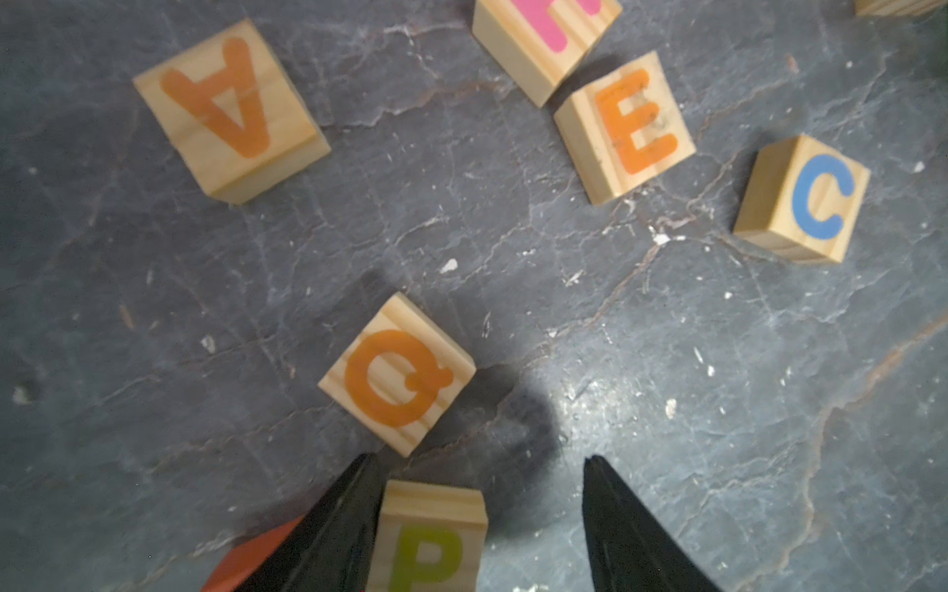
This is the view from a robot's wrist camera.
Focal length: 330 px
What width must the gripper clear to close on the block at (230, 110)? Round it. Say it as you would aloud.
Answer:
three centimetres
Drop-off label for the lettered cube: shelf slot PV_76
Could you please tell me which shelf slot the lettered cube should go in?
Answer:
Shelf slot PV_76
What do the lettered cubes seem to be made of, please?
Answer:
They seem to be made of light-coloured wood.
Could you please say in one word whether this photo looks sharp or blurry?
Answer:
Blurry
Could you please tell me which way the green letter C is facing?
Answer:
The letter C is actually blue, not green, and its opening faces towards the right.
